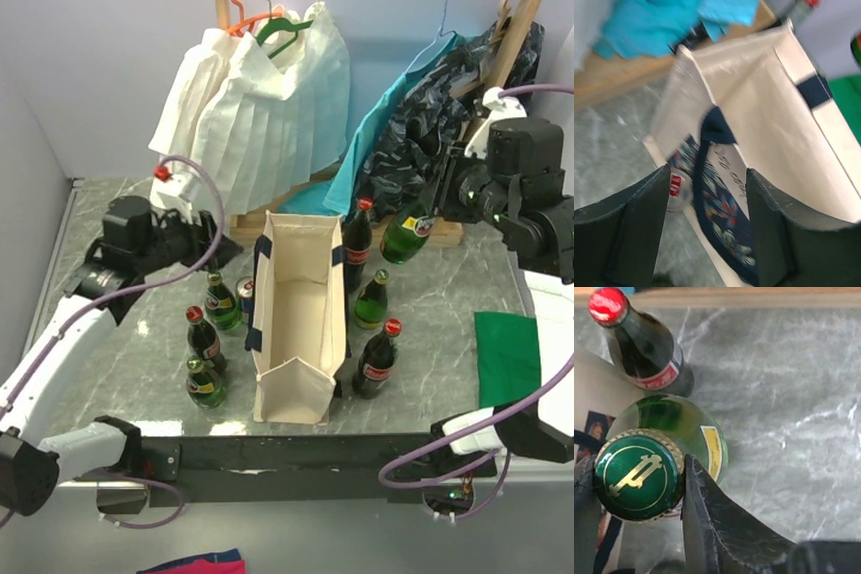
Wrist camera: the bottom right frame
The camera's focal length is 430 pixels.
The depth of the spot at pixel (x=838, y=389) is 55.9 centimetres.
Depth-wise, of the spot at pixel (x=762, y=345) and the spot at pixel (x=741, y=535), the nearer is the spot at pixel (x=741, y=535).
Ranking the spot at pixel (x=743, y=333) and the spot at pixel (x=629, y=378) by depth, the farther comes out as the spot at pixel (x=743, y=333).
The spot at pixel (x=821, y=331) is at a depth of 56.7 centimetres.
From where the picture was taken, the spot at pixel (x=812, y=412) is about 55.8 centimetres away.
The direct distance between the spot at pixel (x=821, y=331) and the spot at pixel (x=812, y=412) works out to 10.5 centimetres.
